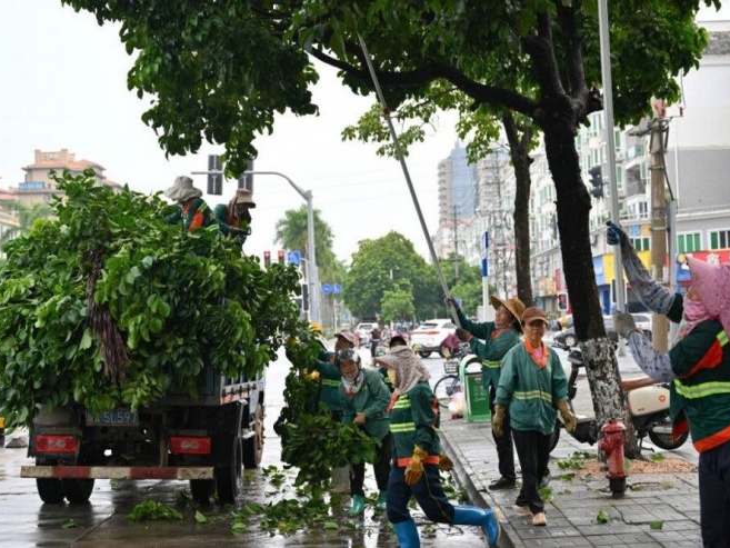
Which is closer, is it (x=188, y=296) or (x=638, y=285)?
(x=638, y=285)

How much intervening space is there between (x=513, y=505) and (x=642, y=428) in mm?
3766

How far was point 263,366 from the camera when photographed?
1070 cm

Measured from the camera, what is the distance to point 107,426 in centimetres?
1057

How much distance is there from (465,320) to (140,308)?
3462 mm

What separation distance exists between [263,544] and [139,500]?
123 inches

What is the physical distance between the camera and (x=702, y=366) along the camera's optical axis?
18.5 ft

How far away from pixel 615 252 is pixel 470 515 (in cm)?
226

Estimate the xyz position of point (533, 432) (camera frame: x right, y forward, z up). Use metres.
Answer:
(1.36, 9.46, -1.28)

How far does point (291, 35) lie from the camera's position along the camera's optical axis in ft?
29.5

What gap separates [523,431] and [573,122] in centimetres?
369

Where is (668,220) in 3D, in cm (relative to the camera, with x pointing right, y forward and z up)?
(460, 1787, 81)

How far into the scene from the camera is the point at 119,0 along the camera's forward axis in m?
11.6

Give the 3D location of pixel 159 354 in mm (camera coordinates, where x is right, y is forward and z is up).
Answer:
(-1757, 10011, -684)

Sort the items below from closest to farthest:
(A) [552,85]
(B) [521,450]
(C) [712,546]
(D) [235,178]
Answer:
(C) [712,546] < (B) [521,450] < (A) [552,85] < (D) [235,178]

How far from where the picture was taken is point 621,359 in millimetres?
40294

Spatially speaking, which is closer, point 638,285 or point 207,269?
point 638,285

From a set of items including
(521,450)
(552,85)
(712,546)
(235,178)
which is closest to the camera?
(712,546)

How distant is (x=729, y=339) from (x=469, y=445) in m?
10.1

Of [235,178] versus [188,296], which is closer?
[188,296]

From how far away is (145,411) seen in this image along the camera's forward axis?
10.6 metres

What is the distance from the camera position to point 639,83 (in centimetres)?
1281

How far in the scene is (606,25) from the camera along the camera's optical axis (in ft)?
31.4
